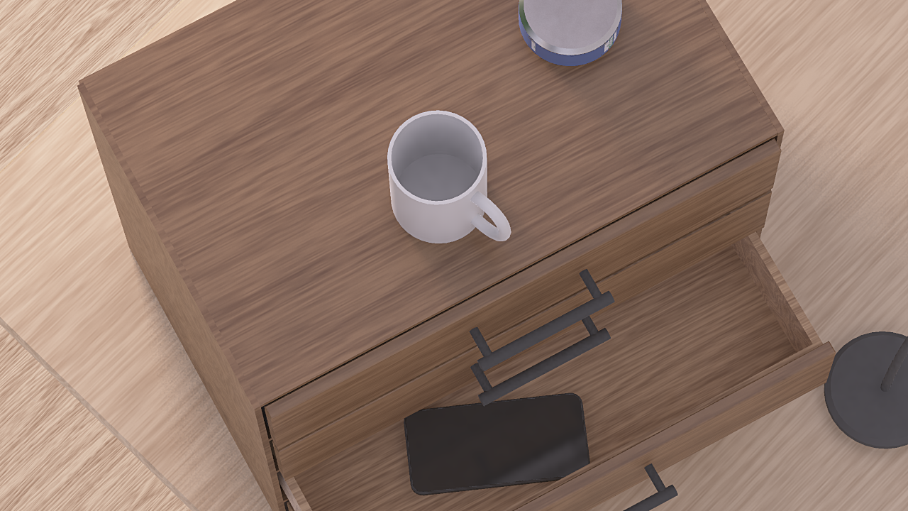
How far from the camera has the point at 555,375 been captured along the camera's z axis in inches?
130.19

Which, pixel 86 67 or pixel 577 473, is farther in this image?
pixel 86 67

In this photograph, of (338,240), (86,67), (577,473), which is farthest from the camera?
(86,67)

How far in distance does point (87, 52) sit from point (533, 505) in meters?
1.388

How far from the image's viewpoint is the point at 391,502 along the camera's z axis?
3.274 meters

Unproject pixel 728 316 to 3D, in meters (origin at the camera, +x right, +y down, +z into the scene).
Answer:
(0.248, 0.055, 3.321)

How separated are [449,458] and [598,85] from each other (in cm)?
41.7

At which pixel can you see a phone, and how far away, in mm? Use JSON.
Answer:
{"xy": [496, 443], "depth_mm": 3280}

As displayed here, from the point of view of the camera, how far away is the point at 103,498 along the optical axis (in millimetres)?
4219

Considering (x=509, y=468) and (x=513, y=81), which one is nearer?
(x=513, y=81)

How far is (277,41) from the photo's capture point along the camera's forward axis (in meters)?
3.055

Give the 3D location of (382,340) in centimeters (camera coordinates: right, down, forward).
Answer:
(-5.8, 6.9, 297.8)

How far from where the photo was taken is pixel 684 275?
131.24 inches

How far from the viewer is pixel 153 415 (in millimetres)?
3423

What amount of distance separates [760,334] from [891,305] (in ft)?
0.617

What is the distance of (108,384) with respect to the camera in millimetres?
3433

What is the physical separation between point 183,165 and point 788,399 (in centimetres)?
61.6

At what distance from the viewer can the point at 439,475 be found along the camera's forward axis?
10.737 ft
